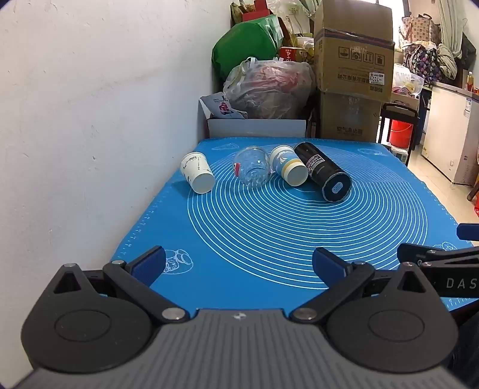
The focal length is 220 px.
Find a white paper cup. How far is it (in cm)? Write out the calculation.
Location: (198, 176)
Opposite edges: (185, 178), (209, 167)
Span in the image = √((209 - 185)² + (178 - 167)²) = 26 px
Real span ≈ 5.6 cm
Distance from the camera = focal length · real span / span in the image = 220 · 5.6 / 26 = 47.4 cm
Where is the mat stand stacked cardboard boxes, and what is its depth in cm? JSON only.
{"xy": [353, 75], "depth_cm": 58.4}
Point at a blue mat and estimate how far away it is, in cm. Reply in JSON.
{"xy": [269, 239], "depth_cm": 34.1}
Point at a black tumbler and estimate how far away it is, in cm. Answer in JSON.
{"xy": [325, 176], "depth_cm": 39.6}
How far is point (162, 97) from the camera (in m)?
0.496
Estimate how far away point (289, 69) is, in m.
0.749
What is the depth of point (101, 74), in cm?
27.9
